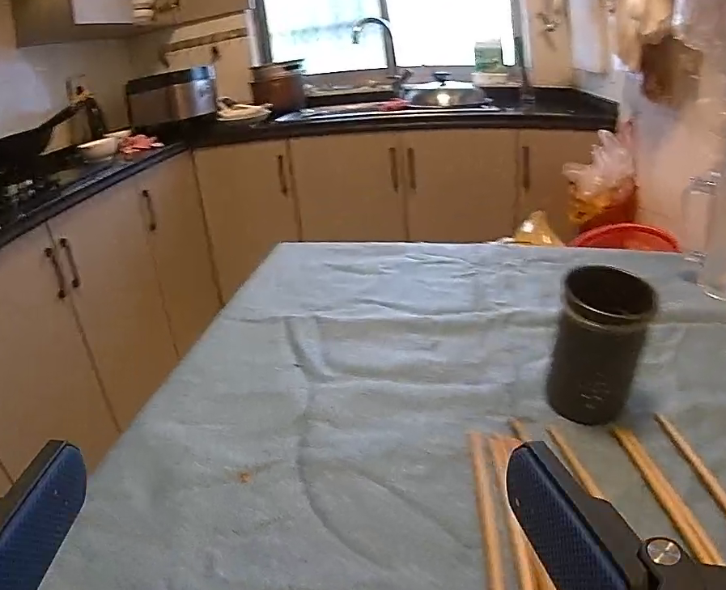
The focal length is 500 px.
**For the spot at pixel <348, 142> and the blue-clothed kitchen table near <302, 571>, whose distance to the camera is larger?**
The spot at pixel <348, 142>

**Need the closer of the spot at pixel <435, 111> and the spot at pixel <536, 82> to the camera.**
The spot at pixel <435, 111>

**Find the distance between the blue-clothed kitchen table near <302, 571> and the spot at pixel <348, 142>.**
1.42 m

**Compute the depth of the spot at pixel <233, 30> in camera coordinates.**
1.88 m

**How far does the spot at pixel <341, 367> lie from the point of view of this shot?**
0.44 m

